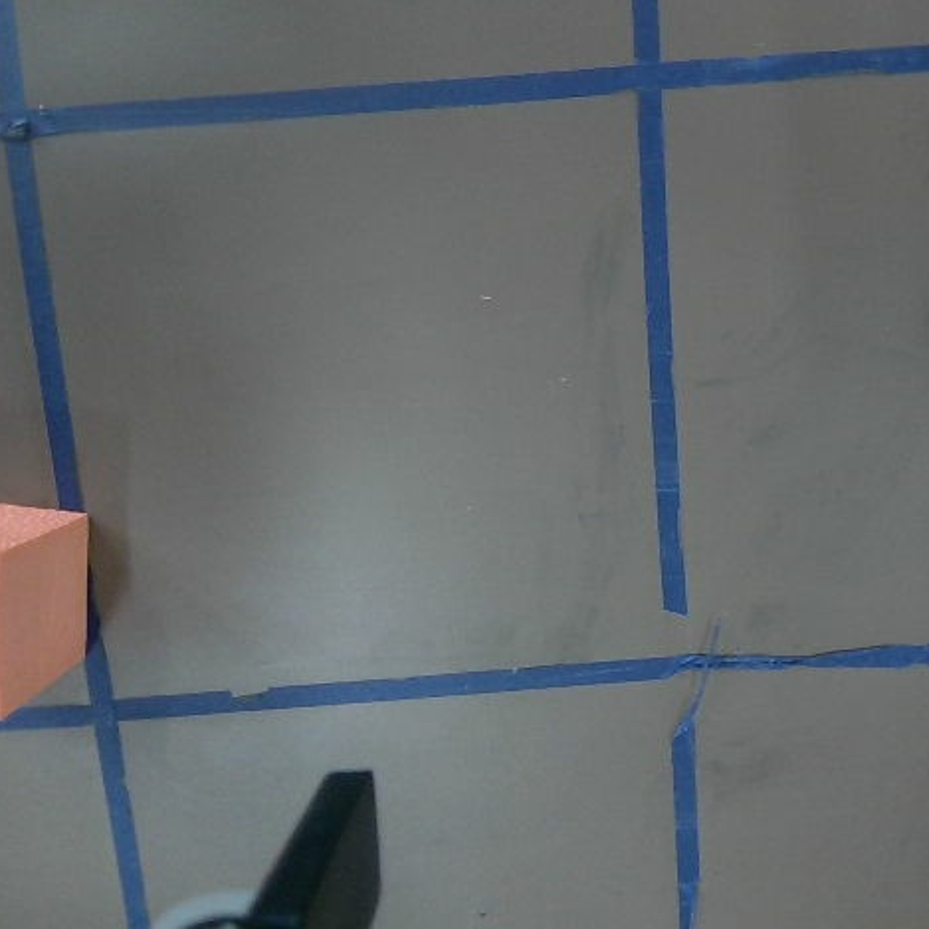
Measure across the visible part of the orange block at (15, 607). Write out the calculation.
Actual size: about 7.7 cm
Opposite edges: (15, 508), (15, 708)
Size in pixels = 708 - 508 = 200 px
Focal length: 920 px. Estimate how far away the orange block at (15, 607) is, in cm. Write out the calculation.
Distance from the camera = focal length * actual size / size in pixels = 920 * 7.7 / 200 = 35.4 cm
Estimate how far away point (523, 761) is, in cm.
39.7
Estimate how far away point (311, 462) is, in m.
0.37
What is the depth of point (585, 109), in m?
0.35
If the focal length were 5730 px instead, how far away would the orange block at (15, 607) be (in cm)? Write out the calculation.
Distance from the camera = focal length * actual size / size in pixels = 5730 * 7.7 / 200 = 220.6 cm
